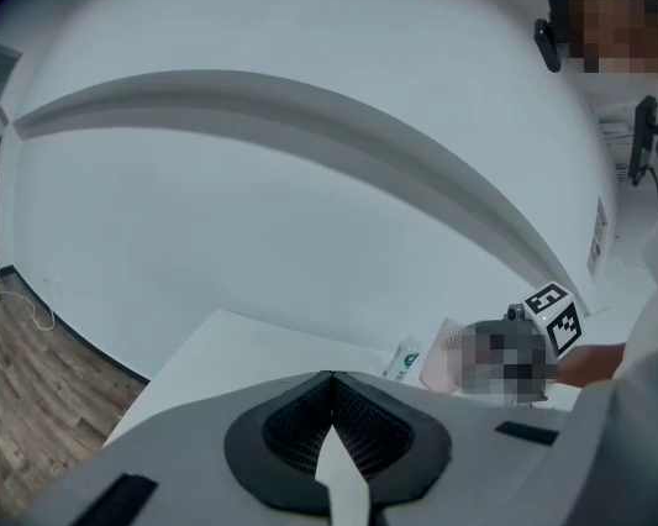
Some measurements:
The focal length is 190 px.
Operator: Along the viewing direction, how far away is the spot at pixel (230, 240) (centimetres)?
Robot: 59.8
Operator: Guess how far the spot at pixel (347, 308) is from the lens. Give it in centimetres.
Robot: 67.5
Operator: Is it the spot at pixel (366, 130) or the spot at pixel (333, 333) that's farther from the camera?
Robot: spot at pixel (333, 333)
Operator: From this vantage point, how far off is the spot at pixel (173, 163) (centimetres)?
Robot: 53.0
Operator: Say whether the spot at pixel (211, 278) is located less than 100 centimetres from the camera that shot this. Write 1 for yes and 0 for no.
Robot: 1
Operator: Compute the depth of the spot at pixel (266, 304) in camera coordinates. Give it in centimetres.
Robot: 64.7
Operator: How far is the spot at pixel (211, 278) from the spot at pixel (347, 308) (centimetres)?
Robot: 51.4
